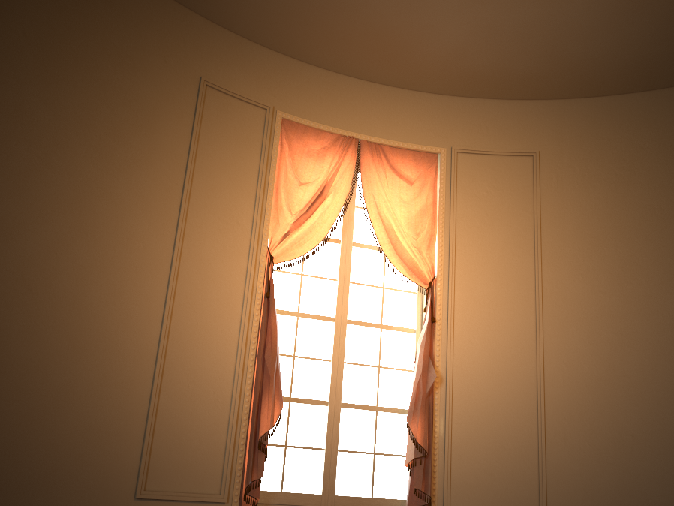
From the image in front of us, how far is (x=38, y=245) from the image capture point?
3.71 m

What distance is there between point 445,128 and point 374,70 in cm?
73

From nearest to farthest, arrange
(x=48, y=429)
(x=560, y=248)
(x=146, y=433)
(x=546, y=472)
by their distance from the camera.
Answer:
(x=48, y=429) < (x=146, y=433) < (x=546, y=472) < (x=560, y=248)

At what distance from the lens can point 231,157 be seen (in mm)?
4751

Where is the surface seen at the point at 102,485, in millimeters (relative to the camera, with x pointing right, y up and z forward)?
(-1308, -1296, 3709)

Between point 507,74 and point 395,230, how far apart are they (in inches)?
59.6

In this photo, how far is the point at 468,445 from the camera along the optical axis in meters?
4.60

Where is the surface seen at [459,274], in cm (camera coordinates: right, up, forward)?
(93, -16, 503)

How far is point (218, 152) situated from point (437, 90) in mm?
1939

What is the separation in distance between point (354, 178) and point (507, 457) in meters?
2.35

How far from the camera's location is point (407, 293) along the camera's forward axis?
17.0 feet

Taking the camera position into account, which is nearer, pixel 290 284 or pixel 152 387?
pixel 152 387

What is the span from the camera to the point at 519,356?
4.80 meters

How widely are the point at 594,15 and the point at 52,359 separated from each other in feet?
13.3

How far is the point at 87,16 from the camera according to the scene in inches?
166

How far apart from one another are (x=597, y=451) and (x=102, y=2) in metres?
4.40

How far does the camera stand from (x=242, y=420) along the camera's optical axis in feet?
14.0

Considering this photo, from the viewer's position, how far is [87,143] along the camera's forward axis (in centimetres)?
406

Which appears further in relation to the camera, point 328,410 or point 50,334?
point 328,410

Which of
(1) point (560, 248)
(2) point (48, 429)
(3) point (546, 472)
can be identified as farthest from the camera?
(1) point (560, 248)

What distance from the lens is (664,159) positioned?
16.5 ft

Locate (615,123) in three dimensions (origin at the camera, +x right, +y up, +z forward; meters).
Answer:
(2.22, 1.03, 5.27)

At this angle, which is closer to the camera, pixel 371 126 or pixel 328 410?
pixel 328 410
